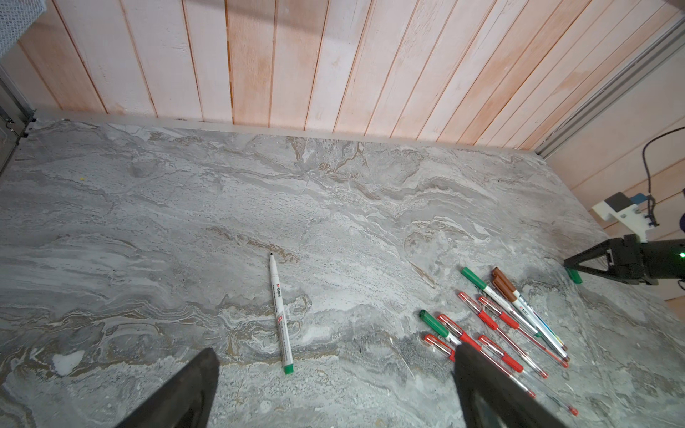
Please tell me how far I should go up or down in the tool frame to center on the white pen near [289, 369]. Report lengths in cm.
15.5 centimetres down
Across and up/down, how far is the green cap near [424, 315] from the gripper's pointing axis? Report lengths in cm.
12.4 centimetres right, 16.6 centimetres down
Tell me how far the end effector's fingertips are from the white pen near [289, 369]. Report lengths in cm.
19.0 centimetres
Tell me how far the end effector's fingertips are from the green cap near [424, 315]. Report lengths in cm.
27.1 centimetres
